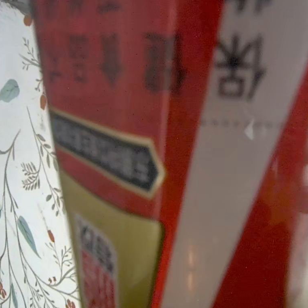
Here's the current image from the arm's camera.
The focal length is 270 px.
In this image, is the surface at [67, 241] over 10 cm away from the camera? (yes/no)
Yes
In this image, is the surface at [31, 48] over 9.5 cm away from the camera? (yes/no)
Yes
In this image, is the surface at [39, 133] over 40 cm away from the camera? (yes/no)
No
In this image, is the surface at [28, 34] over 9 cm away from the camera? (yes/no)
Yes
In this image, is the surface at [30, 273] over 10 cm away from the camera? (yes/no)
Yes
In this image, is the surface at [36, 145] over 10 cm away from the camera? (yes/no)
Yes
